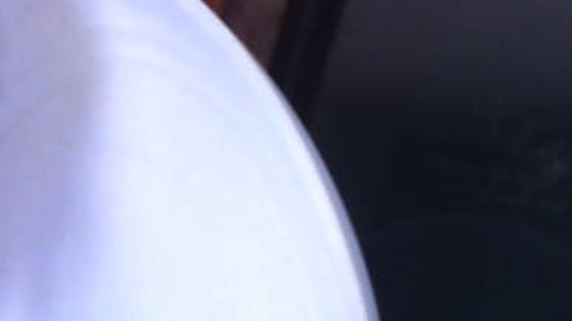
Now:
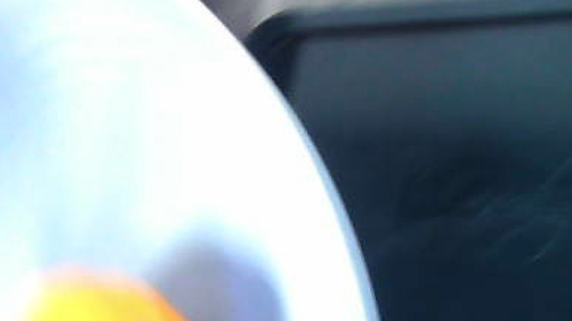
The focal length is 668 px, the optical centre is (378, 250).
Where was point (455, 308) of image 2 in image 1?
[525, 255]
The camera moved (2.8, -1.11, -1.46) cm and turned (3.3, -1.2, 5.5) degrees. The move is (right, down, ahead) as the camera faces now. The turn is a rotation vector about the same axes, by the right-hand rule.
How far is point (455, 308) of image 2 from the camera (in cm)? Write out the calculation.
Match in image 1: (525, 255)
Lens distortion: small
Corrected for the turn = (525, 255) rotated by (-3.3, 1.2, -5.5) degrees = (542, 279)
Disparity in x = 542 − 455 = 87 px
Pixels from centre = 542 − 378 = 164 px
Depth = (focal length × move right − pixels from centre × move ahead) / disparity = (668 × 2.8 − 164 × (-1.46)) / 87 = (1870.4 − (-239.44)) / 87 = 2109.84 / 87 = 24.3 cm
